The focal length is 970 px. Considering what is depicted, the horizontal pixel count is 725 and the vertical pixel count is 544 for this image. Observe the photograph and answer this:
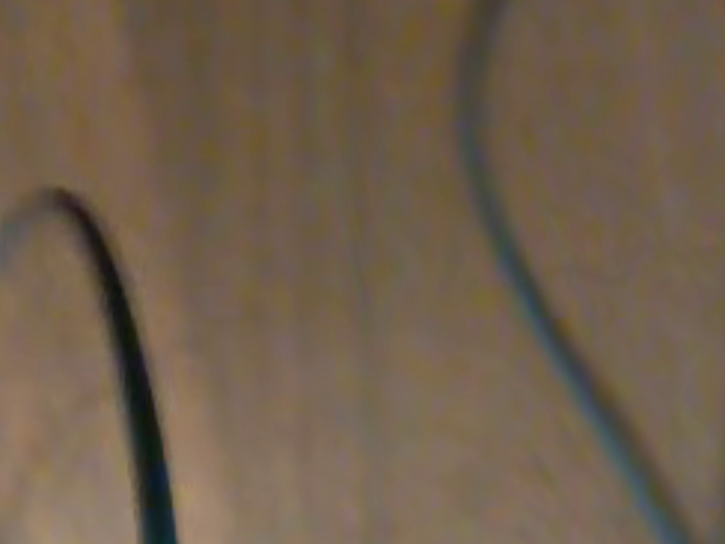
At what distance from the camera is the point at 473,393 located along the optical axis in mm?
303

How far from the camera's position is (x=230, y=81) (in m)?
0.270

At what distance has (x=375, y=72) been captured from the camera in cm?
28.4

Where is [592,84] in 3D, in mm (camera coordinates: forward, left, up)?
(306, -65, 55)

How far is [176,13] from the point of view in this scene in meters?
0.263

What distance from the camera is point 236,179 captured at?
0.896ft

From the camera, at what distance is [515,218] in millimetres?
302

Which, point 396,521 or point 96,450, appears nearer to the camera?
point 96,450

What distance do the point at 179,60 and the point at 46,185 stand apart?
5.1 centimetres

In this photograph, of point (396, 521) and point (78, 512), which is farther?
point (396, 521)

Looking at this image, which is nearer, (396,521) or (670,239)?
(396,521)

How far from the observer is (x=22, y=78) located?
0.251 meters

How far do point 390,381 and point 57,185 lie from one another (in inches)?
4.46

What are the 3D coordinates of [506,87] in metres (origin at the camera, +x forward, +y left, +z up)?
(0.297, -0.040, 0.054)

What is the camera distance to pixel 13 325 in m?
0.256

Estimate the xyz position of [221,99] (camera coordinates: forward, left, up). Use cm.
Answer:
(27.0, 4.0, 4.8)

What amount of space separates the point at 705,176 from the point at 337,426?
0.136 metres

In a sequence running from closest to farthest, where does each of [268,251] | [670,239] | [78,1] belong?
[78,1] → [268,251] → [670,239]

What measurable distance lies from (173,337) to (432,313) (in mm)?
77

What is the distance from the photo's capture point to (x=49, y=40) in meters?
0.252

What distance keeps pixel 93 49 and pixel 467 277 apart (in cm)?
12.8

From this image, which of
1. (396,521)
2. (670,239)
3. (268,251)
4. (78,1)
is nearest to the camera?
(78,1)

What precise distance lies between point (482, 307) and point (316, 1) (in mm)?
102
